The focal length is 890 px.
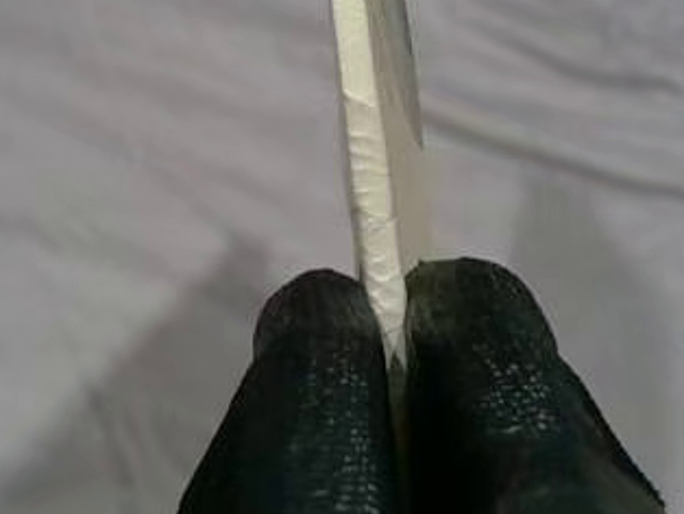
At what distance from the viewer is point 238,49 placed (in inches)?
20.94

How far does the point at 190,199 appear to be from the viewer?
1.423ft

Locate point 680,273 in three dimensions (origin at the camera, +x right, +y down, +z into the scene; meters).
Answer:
(0.160, 0.008, 0.417)

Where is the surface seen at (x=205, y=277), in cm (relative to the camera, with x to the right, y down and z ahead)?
(-6.1, 0.9, 39.6)

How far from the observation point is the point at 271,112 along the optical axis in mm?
490

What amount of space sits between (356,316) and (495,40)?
0.51 meters

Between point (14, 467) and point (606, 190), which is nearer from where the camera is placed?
point (14, 467)

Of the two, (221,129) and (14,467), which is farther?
(221,129)

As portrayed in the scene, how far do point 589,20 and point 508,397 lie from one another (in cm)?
56.1

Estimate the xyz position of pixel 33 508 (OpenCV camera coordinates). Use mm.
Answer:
(-109, 89, 311)

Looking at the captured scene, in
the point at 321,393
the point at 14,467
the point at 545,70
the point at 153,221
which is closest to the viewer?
the point at 321,393

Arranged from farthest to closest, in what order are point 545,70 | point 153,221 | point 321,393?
point 545,70
point 153,221
point 321,393

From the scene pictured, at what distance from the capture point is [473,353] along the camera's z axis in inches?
2.87

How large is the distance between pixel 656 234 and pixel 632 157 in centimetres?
5.9

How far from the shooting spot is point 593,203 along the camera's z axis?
0.45m

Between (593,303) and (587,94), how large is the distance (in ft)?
0.56

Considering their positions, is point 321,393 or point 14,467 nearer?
point 321,393

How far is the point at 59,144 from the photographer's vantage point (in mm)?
456

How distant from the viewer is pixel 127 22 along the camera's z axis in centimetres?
54.5

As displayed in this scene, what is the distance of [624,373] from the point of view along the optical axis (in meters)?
0.37

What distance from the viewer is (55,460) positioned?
325 mm

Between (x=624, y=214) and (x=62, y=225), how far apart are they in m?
0.28

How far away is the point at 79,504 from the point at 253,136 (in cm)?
22.6
